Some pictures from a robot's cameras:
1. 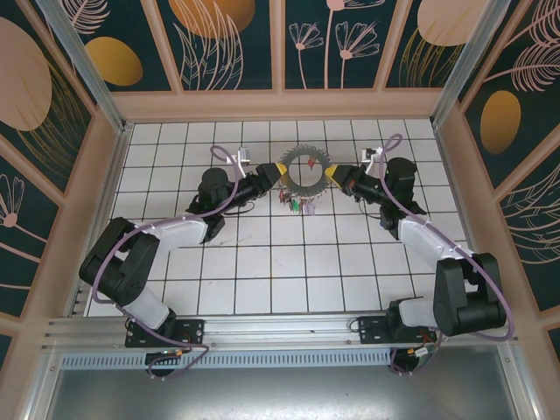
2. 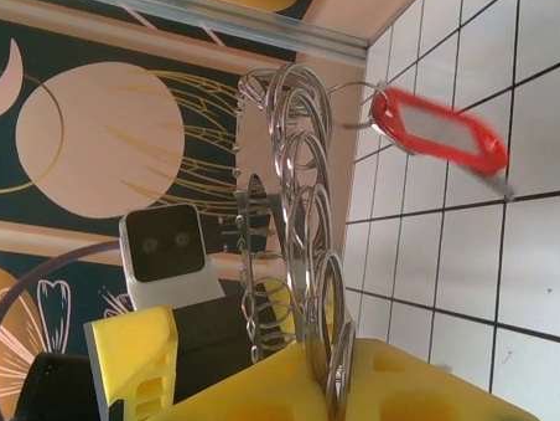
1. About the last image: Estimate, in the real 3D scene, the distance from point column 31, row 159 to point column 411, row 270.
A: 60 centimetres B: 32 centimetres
A
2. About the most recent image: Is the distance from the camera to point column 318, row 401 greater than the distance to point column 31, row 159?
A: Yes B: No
B
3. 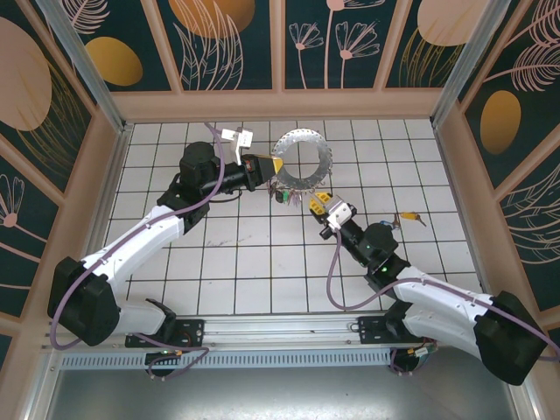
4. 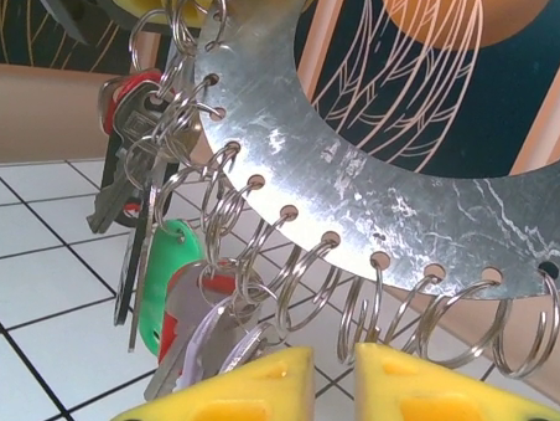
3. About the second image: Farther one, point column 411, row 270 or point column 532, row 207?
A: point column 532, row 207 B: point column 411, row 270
B
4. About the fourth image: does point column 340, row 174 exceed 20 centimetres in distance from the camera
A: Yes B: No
B
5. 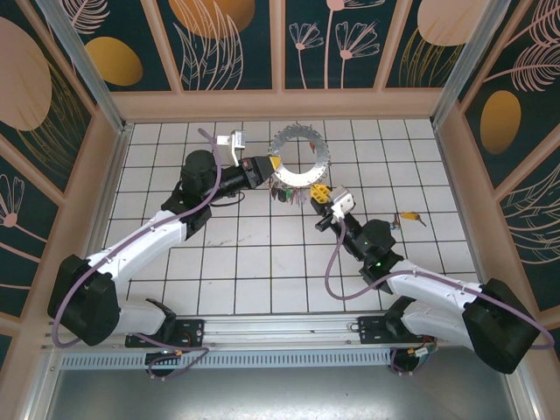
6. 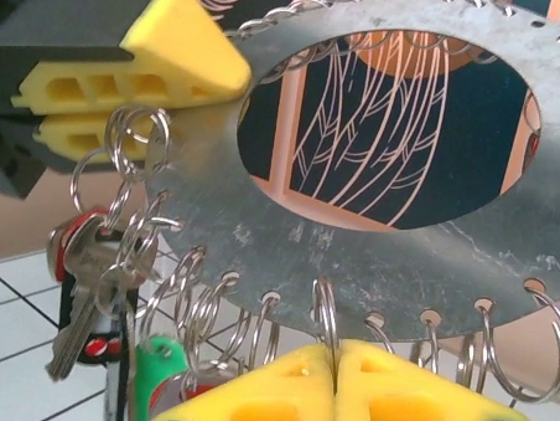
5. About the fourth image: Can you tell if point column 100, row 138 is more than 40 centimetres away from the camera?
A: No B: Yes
B
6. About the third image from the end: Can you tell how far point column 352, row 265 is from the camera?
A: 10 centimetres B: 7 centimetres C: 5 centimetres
A
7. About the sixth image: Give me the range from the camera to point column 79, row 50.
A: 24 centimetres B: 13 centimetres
B
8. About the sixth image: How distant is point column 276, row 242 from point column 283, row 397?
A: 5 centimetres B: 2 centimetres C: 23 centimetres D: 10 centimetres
A
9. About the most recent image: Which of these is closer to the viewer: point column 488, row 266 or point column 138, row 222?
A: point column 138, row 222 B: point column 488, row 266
B
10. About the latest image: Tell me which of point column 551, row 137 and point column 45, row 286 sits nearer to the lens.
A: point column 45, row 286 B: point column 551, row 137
B
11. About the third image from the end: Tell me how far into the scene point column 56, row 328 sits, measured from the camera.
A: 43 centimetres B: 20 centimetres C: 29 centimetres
A
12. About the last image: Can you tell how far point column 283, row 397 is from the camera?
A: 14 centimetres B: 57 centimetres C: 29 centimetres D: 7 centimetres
D
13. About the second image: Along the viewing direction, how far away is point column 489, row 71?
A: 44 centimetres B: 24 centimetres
A
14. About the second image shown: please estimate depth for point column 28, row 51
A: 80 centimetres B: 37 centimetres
A
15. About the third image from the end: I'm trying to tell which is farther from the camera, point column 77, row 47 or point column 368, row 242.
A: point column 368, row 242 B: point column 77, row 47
B
